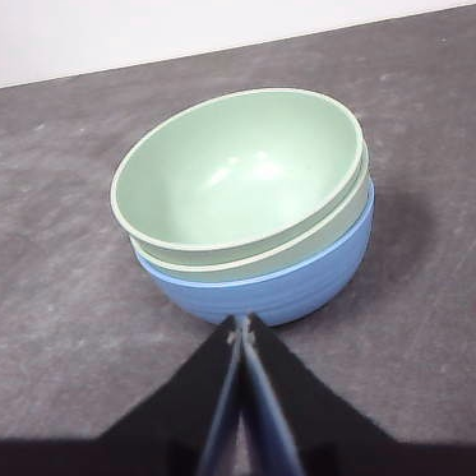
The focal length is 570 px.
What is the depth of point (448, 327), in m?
0.285
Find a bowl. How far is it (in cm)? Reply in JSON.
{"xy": [236, 175], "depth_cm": 38.7}
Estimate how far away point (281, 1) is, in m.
0.725
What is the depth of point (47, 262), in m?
0.436
